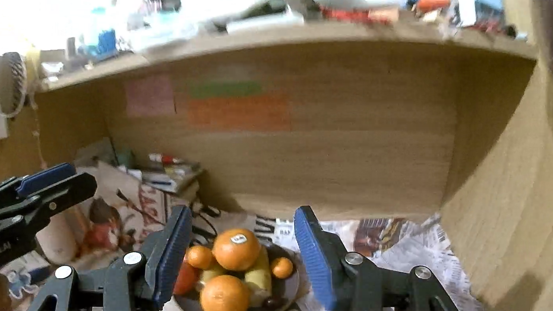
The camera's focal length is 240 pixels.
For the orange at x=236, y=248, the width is 2.6 inches.
